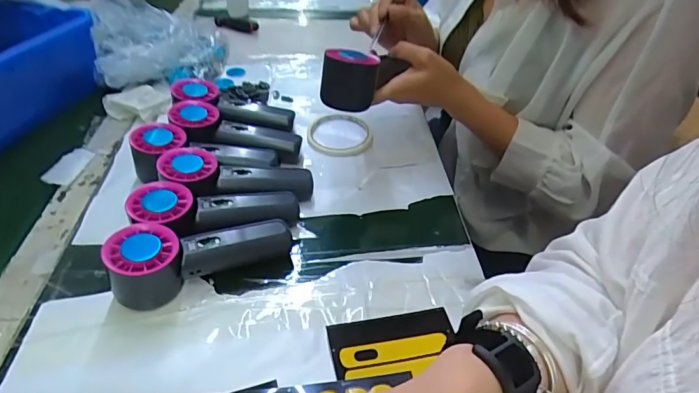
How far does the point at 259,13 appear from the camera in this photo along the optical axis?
1.009 meters

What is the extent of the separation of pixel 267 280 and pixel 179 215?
0.322ft

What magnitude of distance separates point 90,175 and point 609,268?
52.6 cm

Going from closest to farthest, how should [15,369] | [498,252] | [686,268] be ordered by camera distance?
[686,268], [15,369], [498,252]

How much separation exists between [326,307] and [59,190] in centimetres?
33.2

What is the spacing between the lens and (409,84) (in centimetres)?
48.9

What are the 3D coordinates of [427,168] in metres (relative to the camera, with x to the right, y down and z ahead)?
(0.098, -0.035, 0.559)

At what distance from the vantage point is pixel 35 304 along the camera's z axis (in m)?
0.382

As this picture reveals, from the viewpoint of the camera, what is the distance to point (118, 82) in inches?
25.72

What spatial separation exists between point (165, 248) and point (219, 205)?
76 millimetres

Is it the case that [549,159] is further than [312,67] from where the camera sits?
No

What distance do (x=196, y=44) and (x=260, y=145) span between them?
0.260 metres

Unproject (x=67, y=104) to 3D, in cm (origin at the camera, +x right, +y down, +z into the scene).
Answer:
(-41.7, -13.6, 66.0)

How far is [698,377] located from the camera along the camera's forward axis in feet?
0.646

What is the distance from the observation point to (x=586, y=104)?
1.580 ft

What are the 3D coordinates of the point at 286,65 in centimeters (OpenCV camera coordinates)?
(-10.4, -21.5, 73.5)

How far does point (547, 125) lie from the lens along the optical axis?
539 mm

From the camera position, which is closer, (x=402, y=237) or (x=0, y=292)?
(x=0, y=292)

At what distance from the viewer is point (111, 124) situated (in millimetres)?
597

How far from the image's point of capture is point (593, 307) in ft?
0.896

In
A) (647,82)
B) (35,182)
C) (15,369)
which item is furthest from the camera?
(35,182)

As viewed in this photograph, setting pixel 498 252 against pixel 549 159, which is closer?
pixel 549 159

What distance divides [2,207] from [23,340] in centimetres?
19.7
